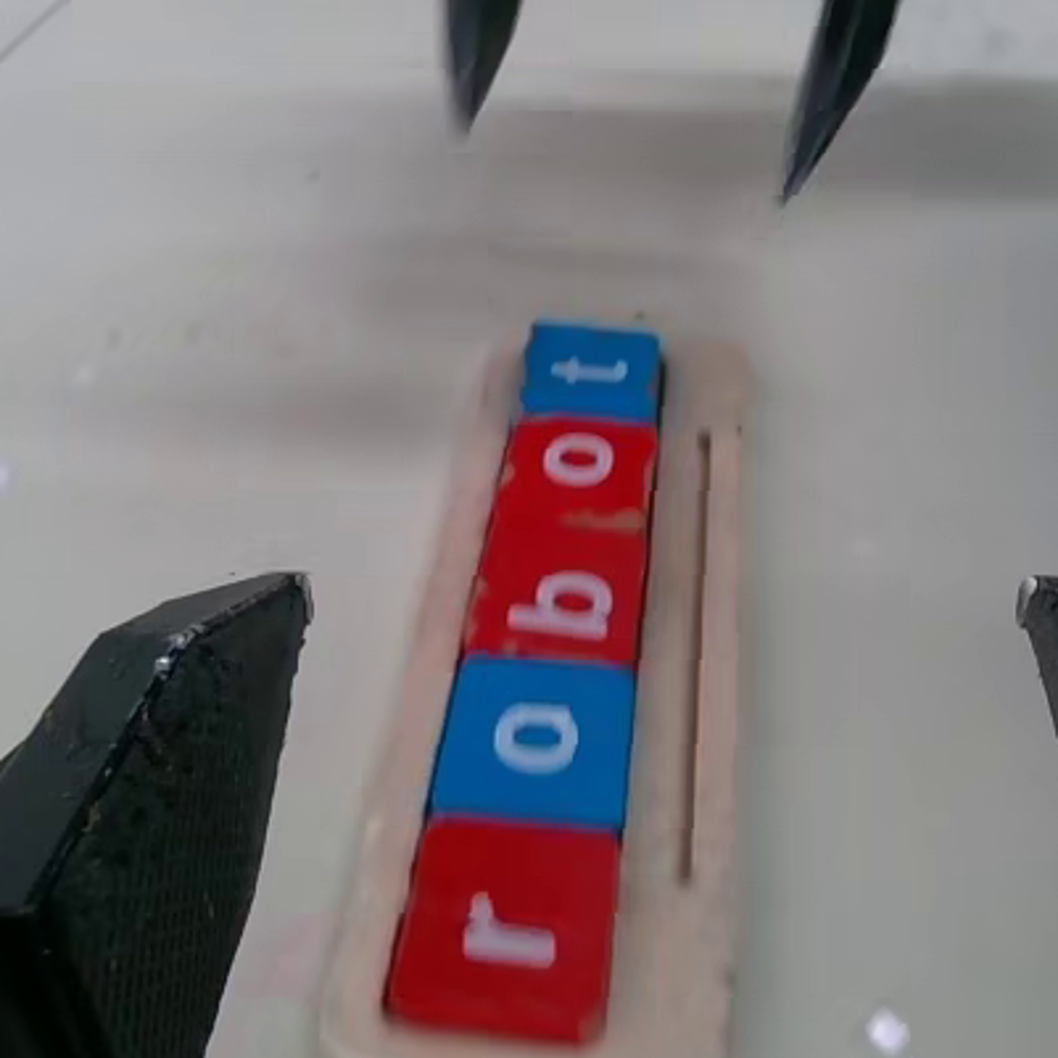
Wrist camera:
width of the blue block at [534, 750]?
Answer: 31 mm
